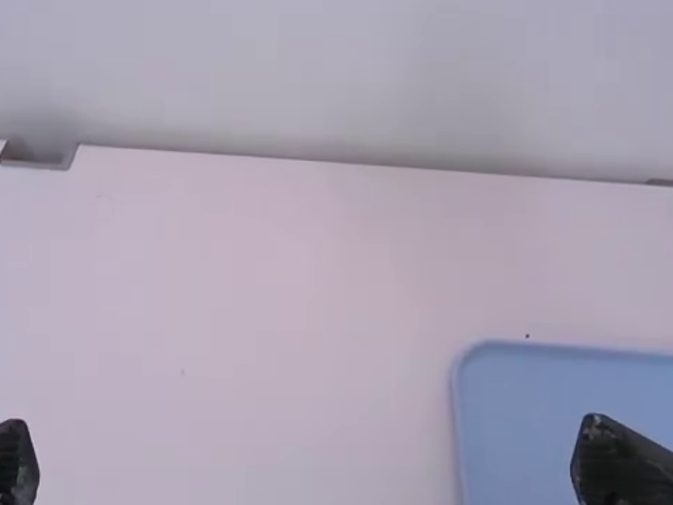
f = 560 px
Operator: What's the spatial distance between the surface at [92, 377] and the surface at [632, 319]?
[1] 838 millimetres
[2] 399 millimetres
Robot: 2
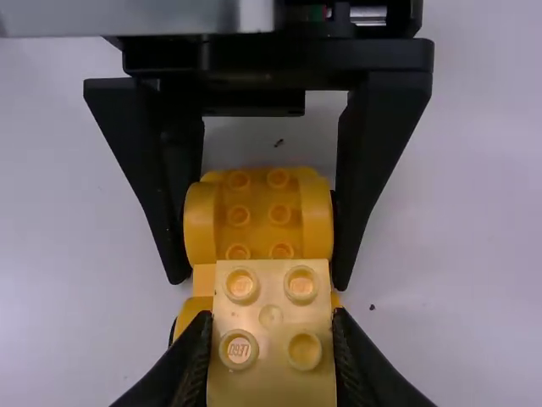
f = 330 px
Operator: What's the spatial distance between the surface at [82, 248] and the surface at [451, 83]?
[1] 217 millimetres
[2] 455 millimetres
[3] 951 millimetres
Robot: 1
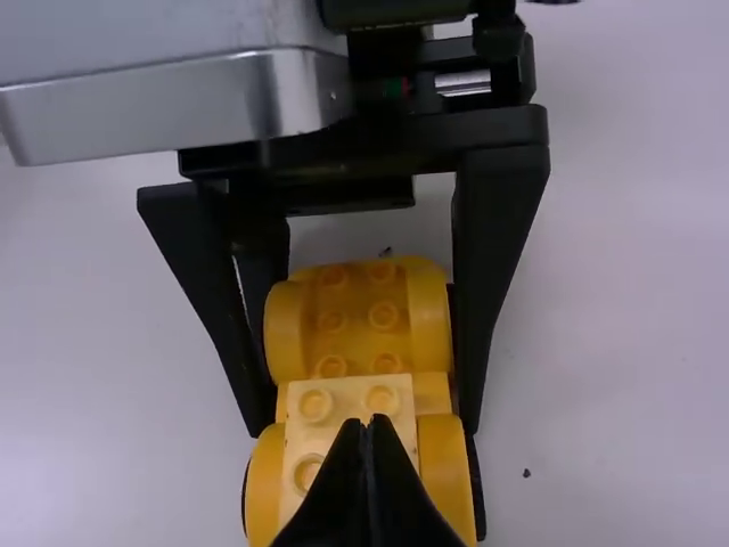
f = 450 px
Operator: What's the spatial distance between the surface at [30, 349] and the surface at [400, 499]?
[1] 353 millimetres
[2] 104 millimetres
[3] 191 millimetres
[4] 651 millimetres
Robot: 3
